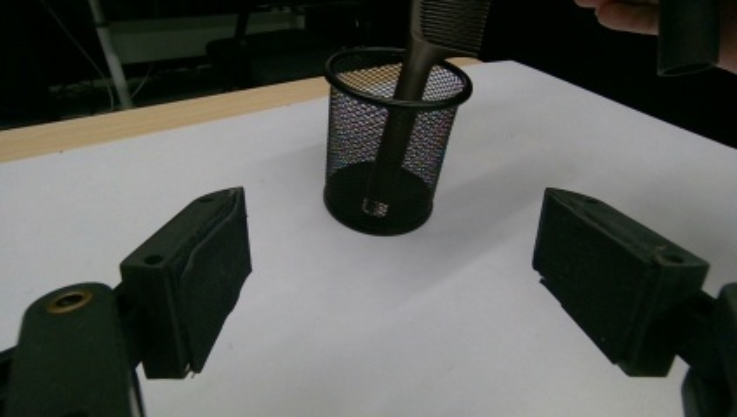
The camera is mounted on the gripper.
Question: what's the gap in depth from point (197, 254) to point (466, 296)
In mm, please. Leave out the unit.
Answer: 152

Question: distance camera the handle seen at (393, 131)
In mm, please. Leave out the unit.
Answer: 209

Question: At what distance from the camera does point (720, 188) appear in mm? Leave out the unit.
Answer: 356

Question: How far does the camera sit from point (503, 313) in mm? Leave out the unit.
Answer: 220

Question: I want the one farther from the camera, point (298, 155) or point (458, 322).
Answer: point (298, 155)

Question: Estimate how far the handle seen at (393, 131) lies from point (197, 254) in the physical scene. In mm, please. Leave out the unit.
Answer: 152

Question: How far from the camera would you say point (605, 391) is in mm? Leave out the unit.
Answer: 189

